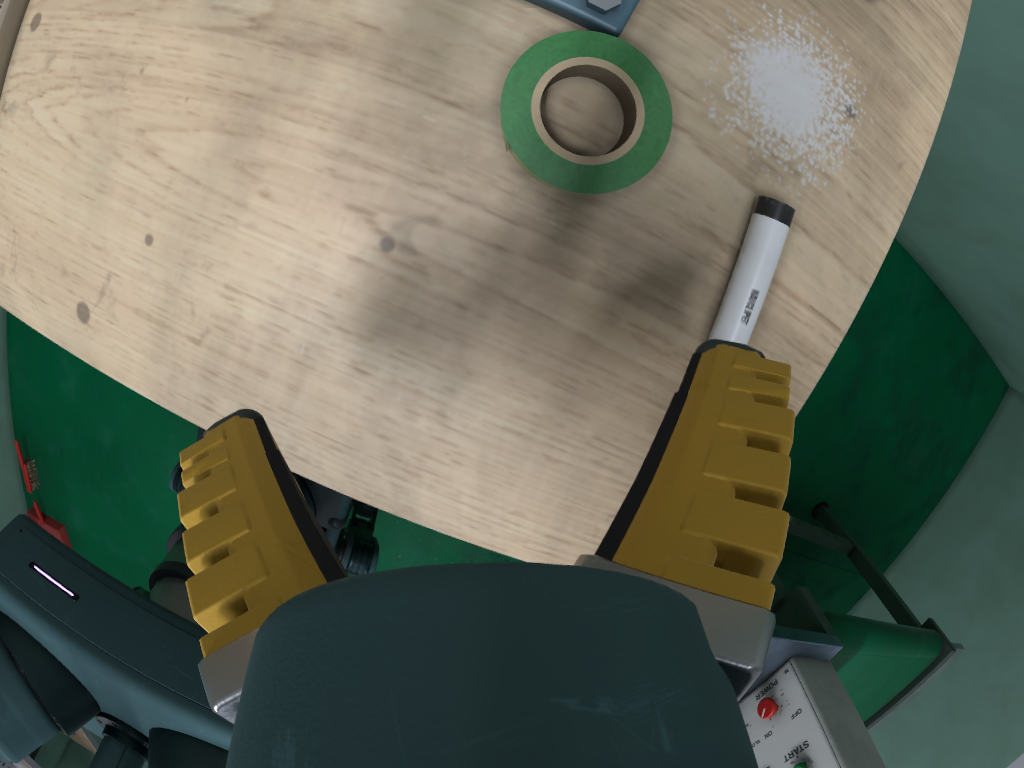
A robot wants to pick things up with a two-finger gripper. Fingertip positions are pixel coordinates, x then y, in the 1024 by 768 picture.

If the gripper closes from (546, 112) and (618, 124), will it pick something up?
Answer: No

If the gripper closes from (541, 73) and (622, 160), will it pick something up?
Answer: No

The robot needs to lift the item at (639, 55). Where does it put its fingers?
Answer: [[503, 42], [656, 195]]

